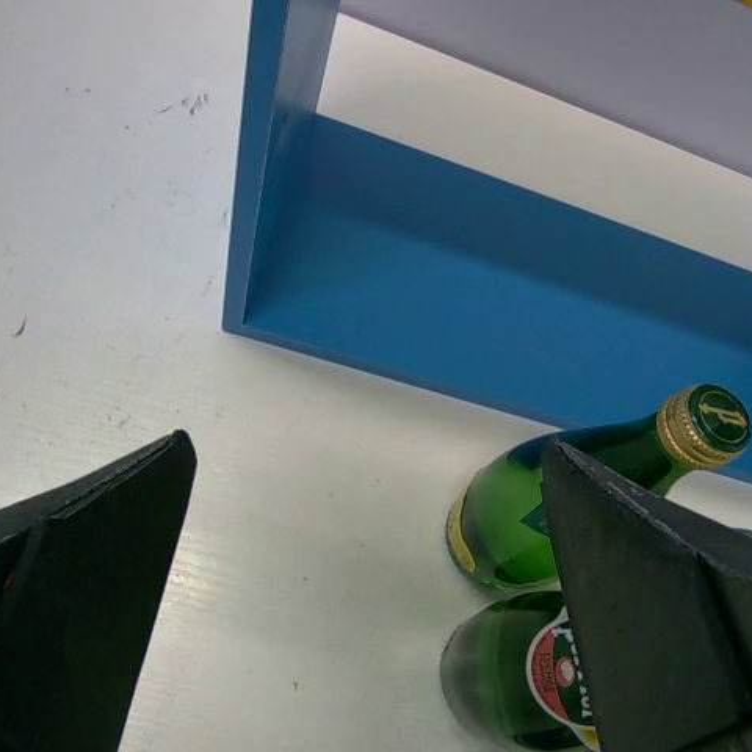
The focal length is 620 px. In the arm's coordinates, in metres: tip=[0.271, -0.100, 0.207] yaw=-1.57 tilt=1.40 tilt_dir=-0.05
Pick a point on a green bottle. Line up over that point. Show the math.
Green bottle: at (511, 672)
Spot straight below the gripper: (257, 591)
Offset right in the image ≈ 0.096 m
Offset up in the image ≈ -0.039 m
Image right, in the arm's axes = (cos(yaw), sin(yaw)) = (cos(-1.57), sin(-1.57)) = (0.001, -1.000)
Image up, in the arm's axes = (-sin(yaw), cos(yaw)) = (1.000, 0.001)
Move = offset right × image right + offset up × image up = 0.096 × (0.001, -1.000) + (-0.039) × (1.000, 0.001) = (-0.039, -0.096) m
Goal = tip + move = (0.271, -0.100) + (-0.039, -0.096) = (0.232, -0.196) m
Distance to move = √((-0.039)² + (-0.096)²) = 0.104 m
Lined up to begin with (within 0.02 m)? 0.104 ≥ 0.02, so no
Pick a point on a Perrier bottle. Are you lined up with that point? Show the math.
Perrier bottle: at (497, 533)
Spot straight below the gripper: (257, 591)
Offset right in the image ≈ 0.100 m
Offset up in the image ≈ 0.023 m
Image right, in the arm's axes = (cos(yaw), sin(yaw)) = (cos(-1.57), sin(-1.57)) = (0.001, -1.000)
Image up, in the arm's axes = (-sin(yaw), cos(yaw)) = (1.000, 0.001)
Move = offset right × image right + offset up × image up = 0.100 × (0.001, -1.000) + 0.023 × (1.000, 0.001) = (0.023, -0.100) m
Goal = tip + move = (0.271, -0.100) + (0.023, -0.100) = (0.294, -0.200) m
Distance to move = √(0.023² + (-0.100)²) = 0.103 m
Lined up (within 0.02 m)? 0.103 ≥ 0.02, so no
